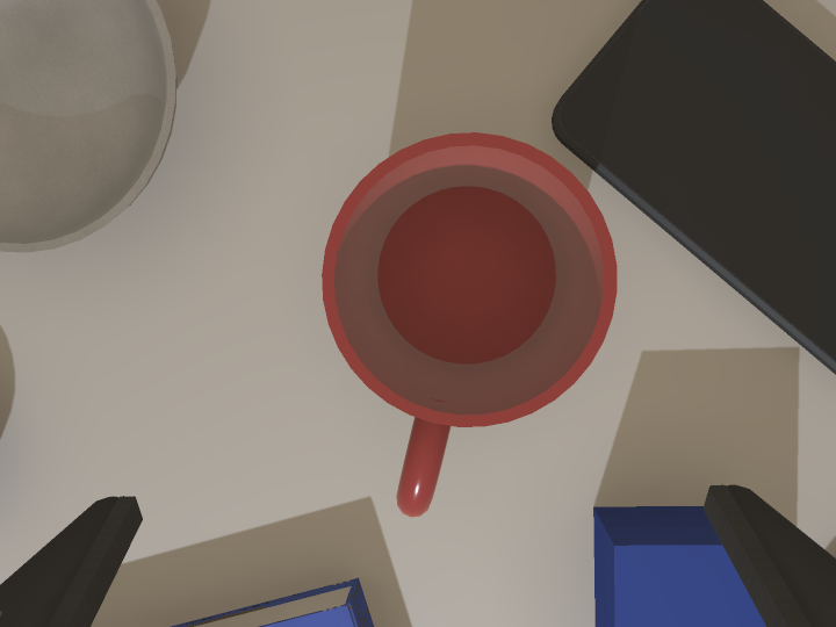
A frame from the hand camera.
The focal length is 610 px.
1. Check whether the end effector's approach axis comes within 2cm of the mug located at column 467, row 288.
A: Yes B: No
B
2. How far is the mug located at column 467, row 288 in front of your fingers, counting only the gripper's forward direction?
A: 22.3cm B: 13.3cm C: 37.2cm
B
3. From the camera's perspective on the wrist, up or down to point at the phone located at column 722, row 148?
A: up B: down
A
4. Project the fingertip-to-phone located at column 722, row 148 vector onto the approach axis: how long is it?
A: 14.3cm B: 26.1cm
A
